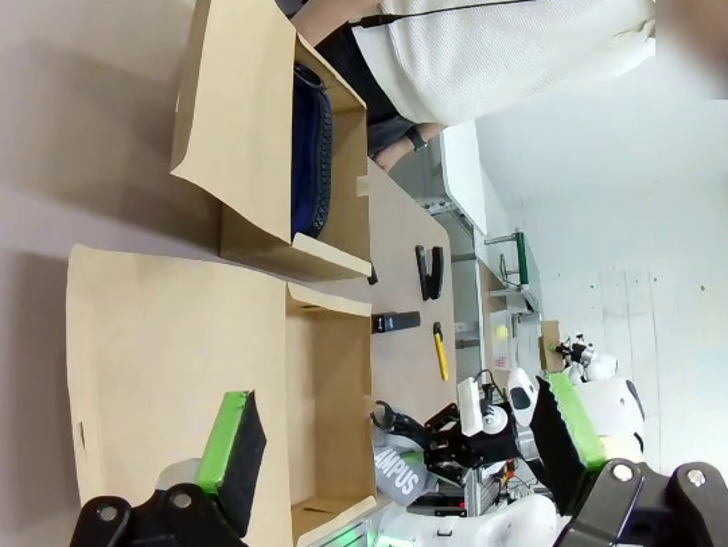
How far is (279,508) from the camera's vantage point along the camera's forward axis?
0.372m

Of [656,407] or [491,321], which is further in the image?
[656,407]

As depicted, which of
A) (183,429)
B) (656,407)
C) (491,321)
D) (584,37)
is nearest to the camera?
(183,429)

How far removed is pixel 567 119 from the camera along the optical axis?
2.797 m

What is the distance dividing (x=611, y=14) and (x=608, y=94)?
2.224 m

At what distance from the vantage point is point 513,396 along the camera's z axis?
62.0 centimetres

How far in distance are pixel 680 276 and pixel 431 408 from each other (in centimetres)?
297.4

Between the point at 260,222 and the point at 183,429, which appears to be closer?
the point at 183,429

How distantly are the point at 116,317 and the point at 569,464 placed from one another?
0.891ft

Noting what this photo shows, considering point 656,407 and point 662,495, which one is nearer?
point 662,495

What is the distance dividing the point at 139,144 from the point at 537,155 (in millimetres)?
3183

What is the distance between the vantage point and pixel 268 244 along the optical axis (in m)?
0.477

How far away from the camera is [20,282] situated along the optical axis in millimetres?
280

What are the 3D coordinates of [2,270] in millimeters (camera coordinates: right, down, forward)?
(-245, -2, 267)

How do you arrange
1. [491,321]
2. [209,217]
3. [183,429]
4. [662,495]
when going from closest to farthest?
[662,495] → [183,429] → [209,217] → [491,321]

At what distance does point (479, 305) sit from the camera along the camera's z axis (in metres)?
2.051

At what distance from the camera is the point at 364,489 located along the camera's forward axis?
1.810 feet

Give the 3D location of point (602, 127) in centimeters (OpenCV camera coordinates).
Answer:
(152.7, -93.8, 278.9)

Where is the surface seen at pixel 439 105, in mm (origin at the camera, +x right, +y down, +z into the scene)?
(141, -315, 874)

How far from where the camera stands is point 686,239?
10.117 ft

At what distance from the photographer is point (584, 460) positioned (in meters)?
0.097

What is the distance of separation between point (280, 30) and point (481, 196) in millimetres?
1554

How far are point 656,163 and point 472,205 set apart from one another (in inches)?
86.80
